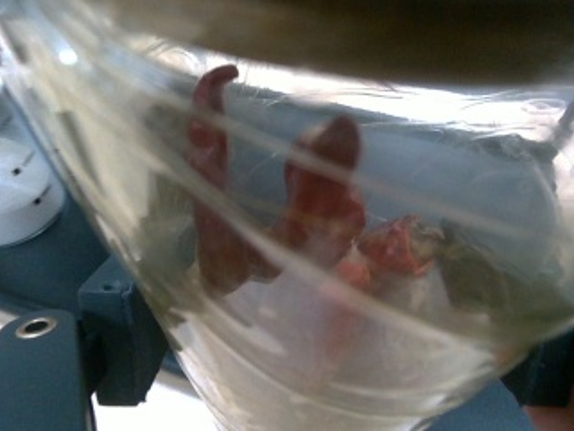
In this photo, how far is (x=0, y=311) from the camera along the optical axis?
0.19 m

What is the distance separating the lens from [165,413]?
0.528 ft

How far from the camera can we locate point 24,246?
201 mm

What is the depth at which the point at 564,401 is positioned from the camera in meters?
0.07

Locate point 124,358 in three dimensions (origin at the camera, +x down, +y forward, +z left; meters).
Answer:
(0.026, 0.069, 0.029)

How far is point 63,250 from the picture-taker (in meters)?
0.20

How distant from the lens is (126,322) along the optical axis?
6.8cm

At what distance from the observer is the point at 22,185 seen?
187 mm

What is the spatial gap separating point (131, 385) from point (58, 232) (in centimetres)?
16.8

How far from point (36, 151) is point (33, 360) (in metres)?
0.17

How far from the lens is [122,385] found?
7.1cm

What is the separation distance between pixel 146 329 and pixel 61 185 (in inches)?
7.15

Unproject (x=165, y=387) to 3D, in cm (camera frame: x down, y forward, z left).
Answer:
(7.4, 16.8, 5.2)

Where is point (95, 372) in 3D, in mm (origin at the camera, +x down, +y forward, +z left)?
(27, 67, 33)

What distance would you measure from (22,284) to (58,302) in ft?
0.07

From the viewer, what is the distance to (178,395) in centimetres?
16.5
